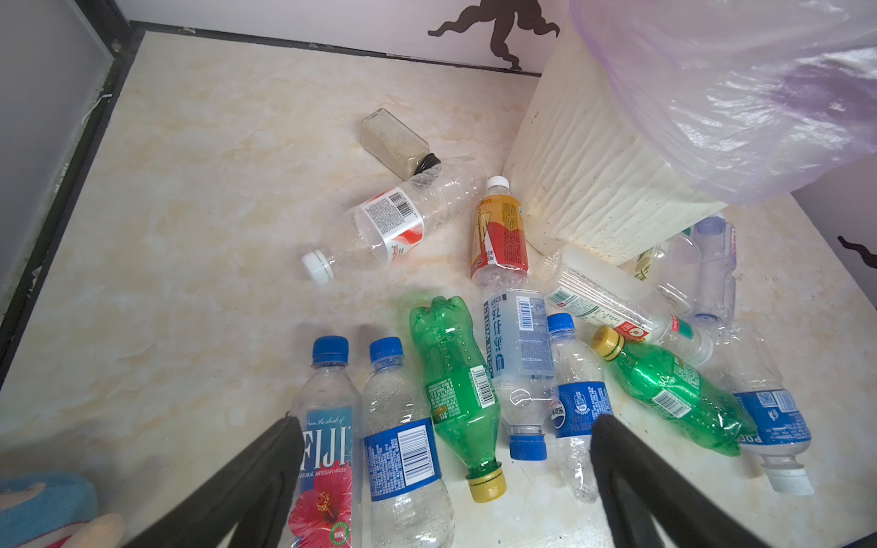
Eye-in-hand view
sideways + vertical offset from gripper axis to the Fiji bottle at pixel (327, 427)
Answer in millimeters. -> Move the gripper 85 millimeters left and 116 millimeters down.
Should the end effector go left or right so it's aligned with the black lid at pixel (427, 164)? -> For the black lid at pixel (427, 164), it's left.
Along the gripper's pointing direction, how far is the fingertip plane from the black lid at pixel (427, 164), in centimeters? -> Roughly 33.1 centimeters.
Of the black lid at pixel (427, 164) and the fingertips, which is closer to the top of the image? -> The black lid at pixel (427, 164) is nearer the top of the image than the fingertips.
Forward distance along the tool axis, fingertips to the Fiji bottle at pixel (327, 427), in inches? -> Estimated 3.5 inches.
